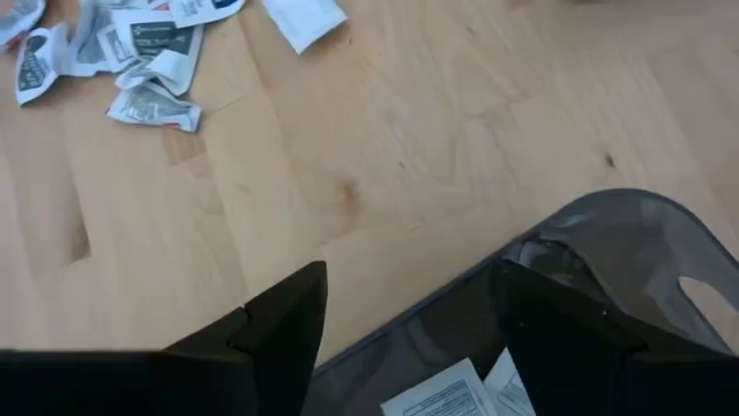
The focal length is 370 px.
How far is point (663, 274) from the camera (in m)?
0.170
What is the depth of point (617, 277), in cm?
17.4
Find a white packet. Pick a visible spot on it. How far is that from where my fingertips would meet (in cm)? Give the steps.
Where the fingertips would meet: pixel (408, 272), depth ≈ 10.9 cm
White packet: pixel (144, 104), depth ≈ 23.0 cm
Forward = object depth - fingertip depth = 23.0 - 10.9 = 12.1 cm
Right of the fingertips ≈ -15.2 cm
Down from the fingertips ≈ -8.3 cm
Total distance = √(forward² + right² + down²) = √(12.1² + (-15.2)² + (-8.3)²) = 21.1 cm
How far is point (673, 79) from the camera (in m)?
0.177
